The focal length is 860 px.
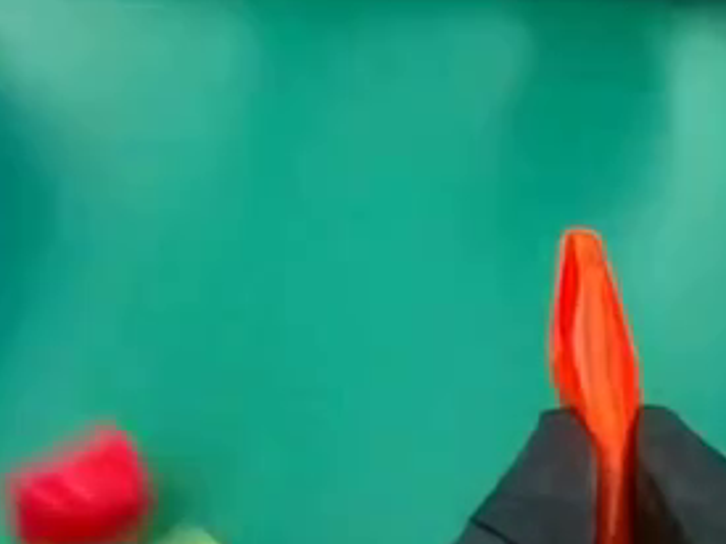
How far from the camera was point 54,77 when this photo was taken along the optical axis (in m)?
0.380

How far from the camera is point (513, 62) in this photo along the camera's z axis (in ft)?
1.178

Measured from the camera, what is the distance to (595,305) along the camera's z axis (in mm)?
108

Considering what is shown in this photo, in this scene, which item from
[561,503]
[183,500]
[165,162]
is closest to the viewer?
[561,503]

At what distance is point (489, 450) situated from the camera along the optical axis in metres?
0.255

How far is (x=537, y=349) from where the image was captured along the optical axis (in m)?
0.273

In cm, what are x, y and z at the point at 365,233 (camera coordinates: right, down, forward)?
(0.2, -1.3, 31.1)

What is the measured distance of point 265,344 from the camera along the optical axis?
28.8 cm

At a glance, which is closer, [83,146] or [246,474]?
[246,474]

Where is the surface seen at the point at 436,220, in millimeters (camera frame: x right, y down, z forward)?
(28, -19, 312)

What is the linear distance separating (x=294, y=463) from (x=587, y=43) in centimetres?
21.8

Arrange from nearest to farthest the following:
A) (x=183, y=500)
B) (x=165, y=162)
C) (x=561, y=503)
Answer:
(x=561, y=503)
(x=183, y=500)
(x=165, y=162)

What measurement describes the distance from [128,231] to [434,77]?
0.135 m

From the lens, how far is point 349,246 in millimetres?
309

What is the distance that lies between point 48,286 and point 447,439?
0.150m

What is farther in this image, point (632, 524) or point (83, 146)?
point (83, 146)

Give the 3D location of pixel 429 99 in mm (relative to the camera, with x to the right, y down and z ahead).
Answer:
(28, -70, 350)

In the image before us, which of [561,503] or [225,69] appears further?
[225,69]

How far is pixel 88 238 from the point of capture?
324 millimetres

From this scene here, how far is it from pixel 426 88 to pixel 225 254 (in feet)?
0.358

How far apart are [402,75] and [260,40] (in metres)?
0.066

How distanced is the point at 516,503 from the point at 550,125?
277mm

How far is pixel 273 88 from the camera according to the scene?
0.363 m
